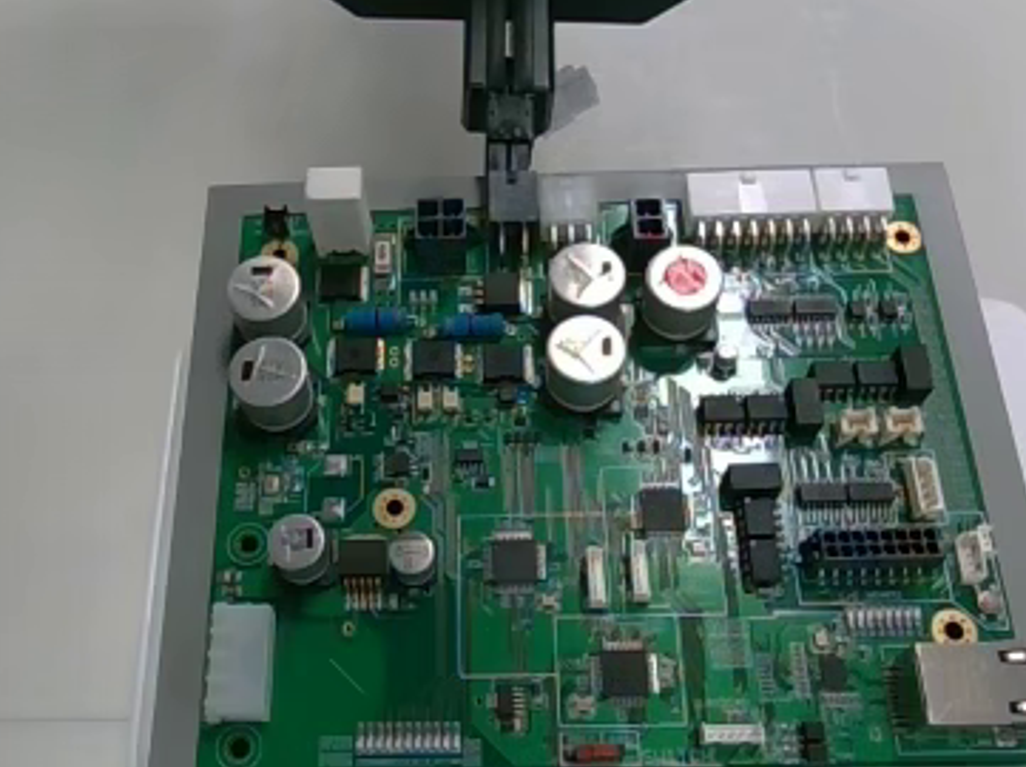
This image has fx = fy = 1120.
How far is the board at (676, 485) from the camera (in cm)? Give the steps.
Actual size ≈ 17.1 cm
Edges: (219, 492), (977, 481)
Size in the image = √((977 - 219)² + (492 - 481)²) = 758 px
Distance from the camera = focal length × actual size / size in the image = 1120 × 17.1 / 758 = 25.3 cm
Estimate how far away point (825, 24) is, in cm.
51.6
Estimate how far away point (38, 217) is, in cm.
48.7
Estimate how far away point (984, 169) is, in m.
0.477
